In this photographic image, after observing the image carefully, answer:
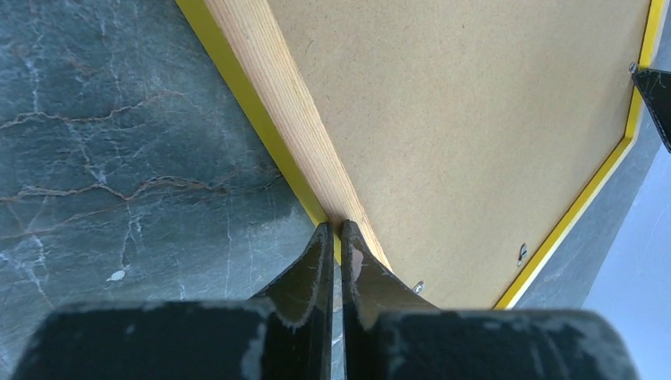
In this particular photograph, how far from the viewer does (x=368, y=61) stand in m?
0.143

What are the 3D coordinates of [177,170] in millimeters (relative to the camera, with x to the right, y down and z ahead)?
(-48, -6, 118)

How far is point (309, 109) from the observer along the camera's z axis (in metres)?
0.124

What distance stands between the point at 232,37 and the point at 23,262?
0.264 feet

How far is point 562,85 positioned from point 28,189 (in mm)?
293

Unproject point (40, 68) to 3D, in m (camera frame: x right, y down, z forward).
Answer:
(-0.068, -0.028, 0.089)

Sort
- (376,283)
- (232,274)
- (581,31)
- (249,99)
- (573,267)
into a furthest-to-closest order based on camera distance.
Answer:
(573,267)
(581,31)
(232,274)
(249,99)
(376,283)

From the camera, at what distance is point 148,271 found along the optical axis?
12.5 centimetres

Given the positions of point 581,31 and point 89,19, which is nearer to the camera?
point 89,19

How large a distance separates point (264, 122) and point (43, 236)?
0.067 m

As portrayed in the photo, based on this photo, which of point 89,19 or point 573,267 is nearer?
point 89,19

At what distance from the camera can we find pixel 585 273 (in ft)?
1.857

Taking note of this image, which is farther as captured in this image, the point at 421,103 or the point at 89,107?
the point at 421,103

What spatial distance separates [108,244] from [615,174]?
537 millimetres

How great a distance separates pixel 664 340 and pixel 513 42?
0.659m

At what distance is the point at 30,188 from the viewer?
9.6cm

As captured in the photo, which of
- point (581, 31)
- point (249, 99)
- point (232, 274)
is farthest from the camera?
point (581, 31)

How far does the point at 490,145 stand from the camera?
227 mm

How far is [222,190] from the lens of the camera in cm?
13.1

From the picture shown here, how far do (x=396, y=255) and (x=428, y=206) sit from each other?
3.2cm

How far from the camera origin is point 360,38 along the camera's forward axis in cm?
13.7

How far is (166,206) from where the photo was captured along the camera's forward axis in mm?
120

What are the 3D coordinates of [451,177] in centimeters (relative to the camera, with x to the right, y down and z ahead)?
(6.4, -0.7, 21.3)
